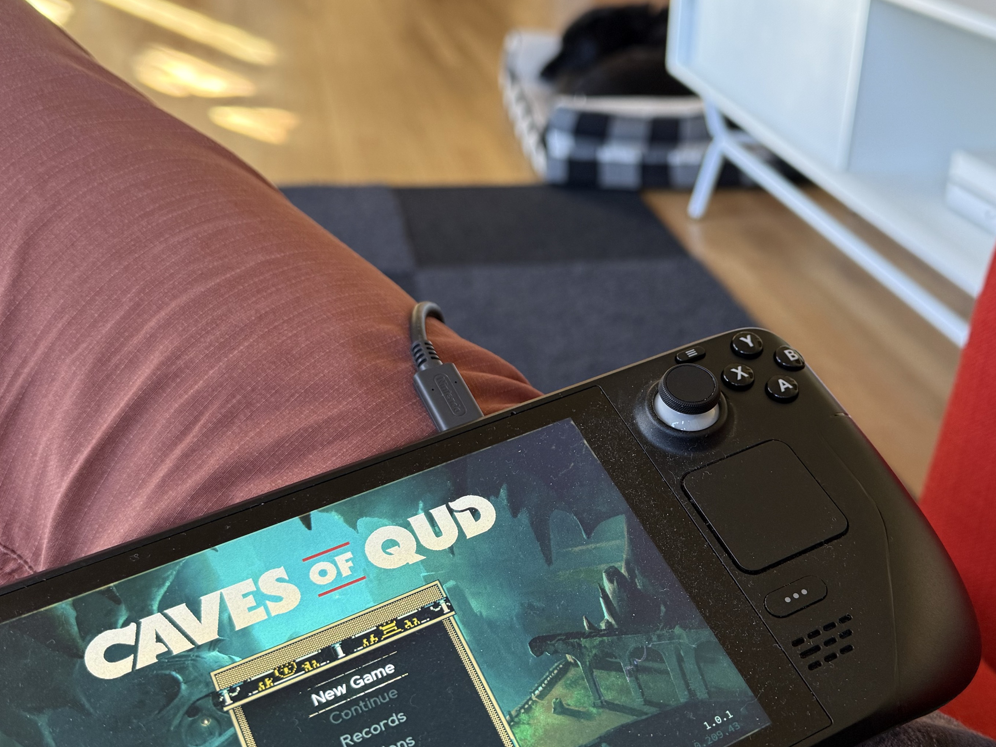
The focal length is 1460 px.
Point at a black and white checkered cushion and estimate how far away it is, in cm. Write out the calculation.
Location: (600, 127)
Opposite edges: (500, 85), (741, 183)
Apparent span = sqrt((741 - 500)**2 + (183 - 85)**2) = 260 px
True span ~ 55.0 cm
Distance from the camera = focal length * true span / apparent span = 1460 * 55.0 / 260 = 308.8 cm
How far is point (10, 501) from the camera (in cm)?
113.8
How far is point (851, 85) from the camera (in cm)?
217.7
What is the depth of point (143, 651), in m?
0.97
